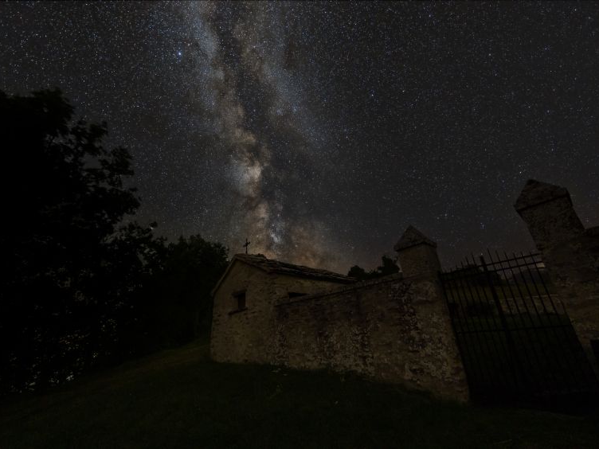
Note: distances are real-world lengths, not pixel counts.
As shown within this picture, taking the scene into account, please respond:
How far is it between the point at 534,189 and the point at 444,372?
15.0 feet

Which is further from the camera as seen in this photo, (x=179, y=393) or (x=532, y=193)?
(x=179, y=393)

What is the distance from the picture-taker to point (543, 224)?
5.70 metres

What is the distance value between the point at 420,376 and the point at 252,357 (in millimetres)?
7089

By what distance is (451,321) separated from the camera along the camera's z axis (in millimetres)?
6314

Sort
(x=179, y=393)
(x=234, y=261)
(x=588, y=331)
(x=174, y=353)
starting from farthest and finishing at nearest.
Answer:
(x=174, y=353), (x=234, y=261), (x=179, y=393), (x=588, y=331)

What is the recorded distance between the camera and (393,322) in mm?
7103

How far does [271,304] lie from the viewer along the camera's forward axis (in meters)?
11.1

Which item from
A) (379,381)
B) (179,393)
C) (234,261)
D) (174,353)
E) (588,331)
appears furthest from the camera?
(174,353)

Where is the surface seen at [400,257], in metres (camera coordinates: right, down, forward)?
(2.76, 0.93, 7.30)

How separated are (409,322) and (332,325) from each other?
8.66 ft

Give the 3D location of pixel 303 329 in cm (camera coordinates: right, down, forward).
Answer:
(16, 377, 955)

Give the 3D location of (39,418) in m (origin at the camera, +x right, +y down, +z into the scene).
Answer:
(-7.88, 5.92, 8.24)

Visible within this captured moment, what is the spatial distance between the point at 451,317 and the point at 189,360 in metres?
13.4

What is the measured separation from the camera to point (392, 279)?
24.2ft

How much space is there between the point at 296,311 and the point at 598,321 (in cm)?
777

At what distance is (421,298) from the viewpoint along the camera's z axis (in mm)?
6641

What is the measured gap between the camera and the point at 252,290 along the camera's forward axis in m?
12.0

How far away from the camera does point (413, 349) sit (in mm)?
6589

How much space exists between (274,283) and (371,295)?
15.7 feet

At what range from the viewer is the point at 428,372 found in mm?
6216

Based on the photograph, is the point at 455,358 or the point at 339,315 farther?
the point at 339,315

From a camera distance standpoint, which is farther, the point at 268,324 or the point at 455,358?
the point at 268,324
